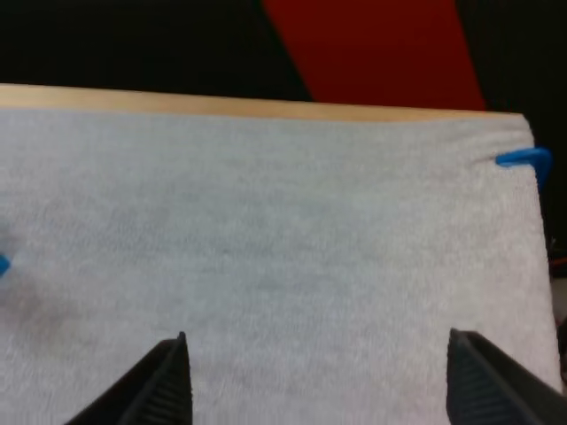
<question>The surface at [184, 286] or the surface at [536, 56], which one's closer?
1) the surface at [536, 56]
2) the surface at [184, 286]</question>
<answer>2)</answer>
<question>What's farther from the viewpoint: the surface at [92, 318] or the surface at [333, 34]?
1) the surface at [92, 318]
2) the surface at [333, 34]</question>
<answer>2)</answer>
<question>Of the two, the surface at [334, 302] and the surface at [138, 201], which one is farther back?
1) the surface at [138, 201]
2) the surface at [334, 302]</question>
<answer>1)</answer>
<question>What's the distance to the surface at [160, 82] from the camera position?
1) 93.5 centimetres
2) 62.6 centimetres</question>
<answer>1)</answer>
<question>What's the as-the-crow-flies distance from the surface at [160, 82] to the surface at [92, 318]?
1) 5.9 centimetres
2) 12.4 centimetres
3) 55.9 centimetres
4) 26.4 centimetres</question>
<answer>3)</answer>
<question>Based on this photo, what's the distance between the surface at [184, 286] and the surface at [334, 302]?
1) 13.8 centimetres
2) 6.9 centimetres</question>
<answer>1)</answer>
